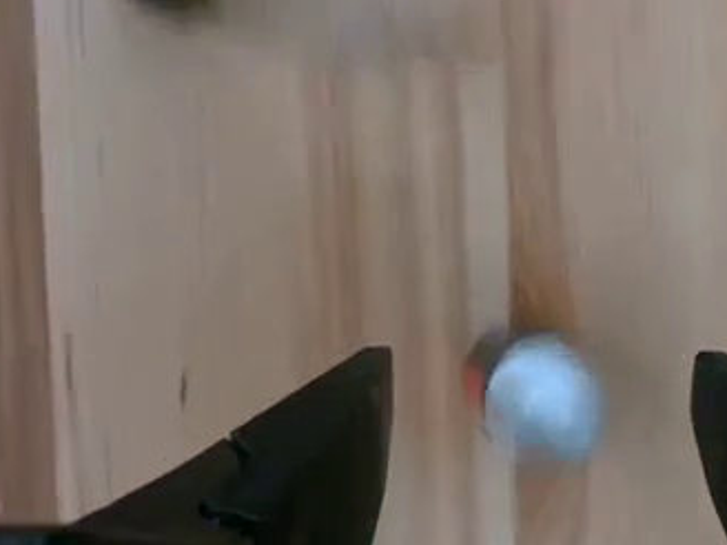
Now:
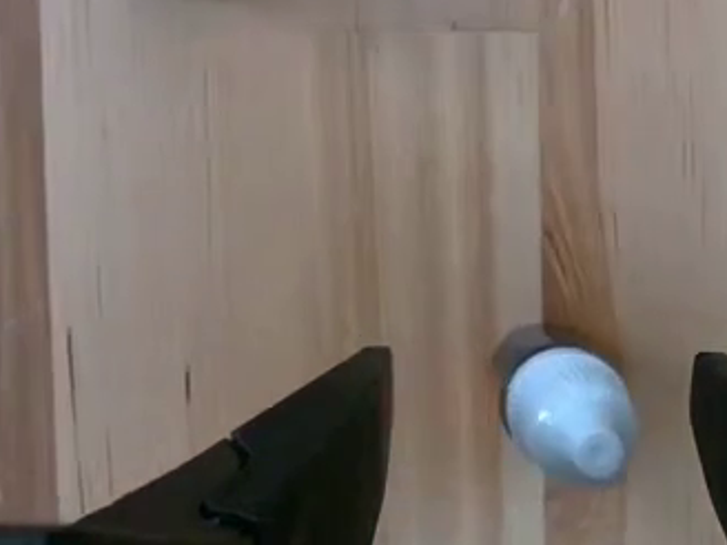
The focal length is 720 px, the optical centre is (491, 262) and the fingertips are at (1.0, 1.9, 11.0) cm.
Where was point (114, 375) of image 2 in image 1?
[112, 381]
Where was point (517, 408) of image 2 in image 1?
[496, 405]
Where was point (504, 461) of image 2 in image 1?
[476, 454]
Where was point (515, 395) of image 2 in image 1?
[494, 392]
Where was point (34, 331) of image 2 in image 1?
[32, 339]
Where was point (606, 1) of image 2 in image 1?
[562, 35]
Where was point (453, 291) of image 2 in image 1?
[431, 297]
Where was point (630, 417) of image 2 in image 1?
[595, 411]
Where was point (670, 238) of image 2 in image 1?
[623, 248]
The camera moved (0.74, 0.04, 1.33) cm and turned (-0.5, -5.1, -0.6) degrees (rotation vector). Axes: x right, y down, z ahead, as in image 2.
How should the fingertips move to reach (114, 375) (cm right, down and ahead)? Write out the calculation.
Same point in image 1: (112, 381)
Lens distortion: small
Corrected for the turn = (112, 381) rotated by (0.5, 5.1, 0.6) degrees = (190, 366)
Shift in x = 190 - 114 = 76 px
Pixels from centre = 190 - 491 = -301 px
Depth = (focal length * move right - pixels from centre * move ahead) / shift = (720 * 0.74 - (-301) * 1.33) / 76 = (532.8 - (-400.33)) / 76 = 933.13 / 76 = 12.3 cm
Right of the camera = (x - centre x) * depth / focal length = (114 - 491) * 12.3 / 720 = -6.4 cm
Down from the camera = (y - centre y) * depth / focal length = (375 - 262) * 12.3 / 720 = 1.9 cm
Offset = (right, down, depth) - fingertips = (-6.4, 1.9, 12.3) - (1.0, 1.9, 11.0) = (-7.4, 0.0, 1.3) cm
Would closing now pinch that exact spot? no
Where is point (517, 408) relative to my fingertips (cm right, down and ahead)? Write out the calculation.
Same point in image 1: (496, 405)
Lens distortion: small
Corrected for the turn = (496, 405) rotated by (0.5, 5.1, 0.6) degrees = (559, 399)
Shift in x = 559 - 517 = 42 px
Pixels from centre = 559 - 491 = 68 px
Depth = (focal length * move right - pixels from centre * move ahead) / shift = (720 * 0.74 - 68 * 1.33) / 42 = (532.8 - 90.44) / 42 = 442.36 / 42 = 10.5 cm
Right of the camera = (x - centre x) * depth / focal length = (517 - 491) * 10.5 / 720 = 0.4 cm
Down from the camera = (y - centre y) * depth / focal length = (408 - 262) * 10.5 / 720 = 2.1 cm
Offset = (right, down, depth) - fingertips = (0.4, 2.1, 10.5) - (1.0, 1.9, 11.0) = (-0.6, 0.2, -0.5) cm
Would closing now pinch that exact spot? yes
